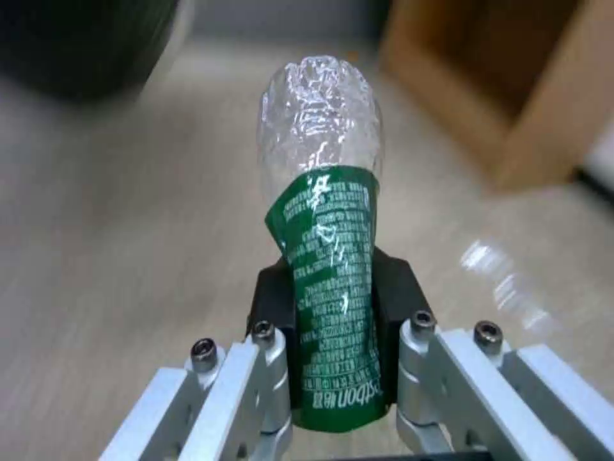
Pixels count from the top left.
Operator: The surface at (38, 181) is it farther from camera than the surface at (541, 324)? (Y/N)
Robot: N
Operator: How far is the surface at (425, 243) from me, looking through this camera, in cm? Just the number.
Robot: 45.1
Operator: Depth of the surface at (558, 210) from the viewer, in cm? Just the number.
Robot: 62.5
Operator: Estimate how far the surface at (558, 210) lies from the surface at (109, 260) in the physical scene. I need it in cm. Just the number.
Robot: 76.7
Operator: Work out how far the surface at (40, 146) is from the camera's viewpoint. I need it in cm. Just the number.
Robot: 37.2
